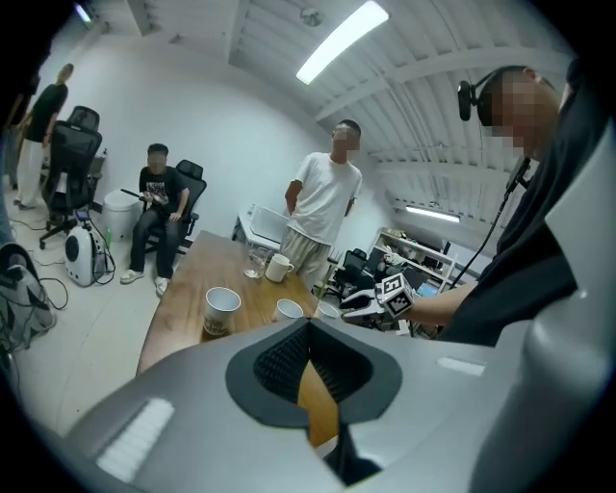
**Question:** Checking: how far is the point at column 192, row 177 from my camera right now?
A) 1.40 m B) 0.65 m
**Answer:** A) 1.40 m

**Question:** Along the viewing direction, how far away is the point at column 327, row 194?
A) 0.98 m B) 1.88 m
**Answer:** A) 0.98 m

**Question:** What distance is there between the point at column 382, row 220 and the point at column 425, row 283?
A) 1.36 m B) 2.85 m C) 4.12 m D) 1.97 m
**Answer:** D) 1.97 m

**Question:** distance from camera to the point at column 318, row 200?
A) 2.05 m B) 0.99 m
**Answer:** B) 0.99 m

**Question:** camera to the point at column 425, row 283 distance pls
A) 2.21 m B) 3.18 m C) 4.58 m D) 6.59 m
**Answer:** A) 2.21 m

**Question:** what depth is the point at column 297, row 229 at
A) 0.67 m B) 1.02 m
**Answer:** B) 1.02 m

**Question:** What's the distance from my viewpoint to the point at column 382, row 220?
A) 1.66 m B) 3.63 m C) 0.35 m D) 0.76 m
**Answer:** B) 3.63 m

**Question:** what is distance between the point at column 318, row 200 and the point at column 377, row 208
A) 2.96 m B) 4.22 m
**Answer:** A) 2.96 m

